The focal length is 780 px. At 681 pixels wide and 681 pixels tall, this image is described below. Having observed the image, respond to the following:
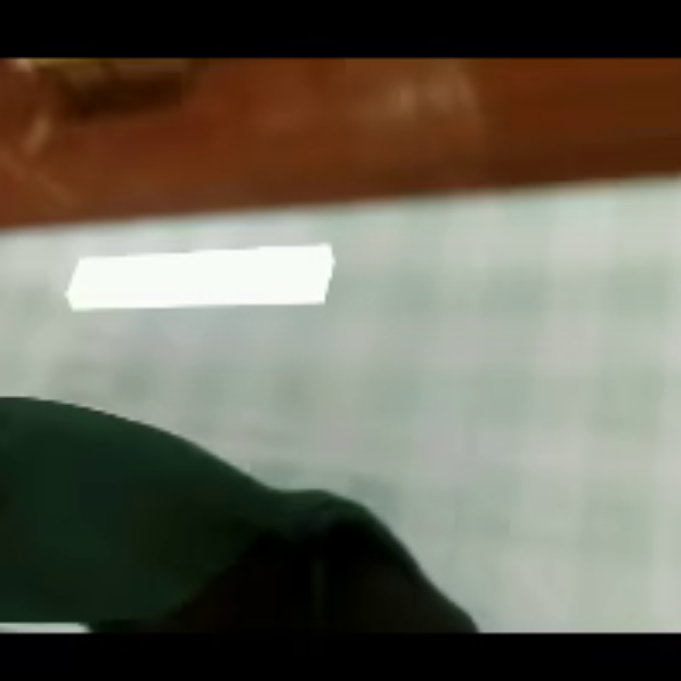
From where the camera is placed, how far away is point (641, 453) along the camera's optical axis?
463mm

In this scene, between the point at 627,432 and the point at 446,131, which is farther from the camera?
the point at 446,131

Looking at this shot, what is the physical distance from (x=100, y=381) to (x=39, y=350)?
8.6cm

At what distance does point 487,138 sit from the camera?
1.390 m

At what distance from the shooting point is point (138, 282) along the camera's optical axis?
68.7 centimetres

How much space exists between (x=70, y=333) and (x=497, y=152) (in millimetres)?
904

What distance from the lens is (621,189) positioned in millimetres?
553

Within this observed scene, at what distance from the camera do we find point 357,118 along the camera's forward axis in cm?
152.6

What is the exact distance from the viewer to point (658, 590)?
0.428m

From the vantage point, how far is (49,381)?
66.9cm

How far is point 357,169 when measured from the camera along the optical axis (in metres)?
1.468

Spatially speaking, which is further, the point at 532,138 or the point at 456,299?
the point at 532,138

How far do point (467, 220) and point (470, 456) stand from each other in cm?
18.5

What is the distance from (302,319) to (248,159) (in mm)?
1060

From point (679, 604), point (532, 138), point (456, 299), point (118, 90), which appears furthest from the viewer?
point (118, 90)

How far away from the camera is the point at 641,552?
0.439 m

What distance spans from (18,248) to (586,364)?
21.96 inches

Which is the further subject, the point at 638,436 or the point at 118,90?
the point at 118,90

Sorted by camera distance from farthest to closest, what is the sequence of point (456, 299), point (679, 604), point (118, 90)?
point (118, 90) → point (456, 299) → point (679, 604)

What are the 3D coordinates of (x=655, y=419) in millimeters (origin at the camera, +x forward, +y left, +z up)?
(470, -184, -47)

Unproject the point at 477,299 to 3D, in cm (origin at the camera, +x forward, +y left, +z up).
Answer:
(55.3, -9.4, 2.8)

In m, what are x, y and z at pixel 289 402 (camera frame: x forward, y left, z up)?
(0.567, 0.037, -0.045)

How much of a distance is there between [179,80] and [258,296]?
1.311 meters
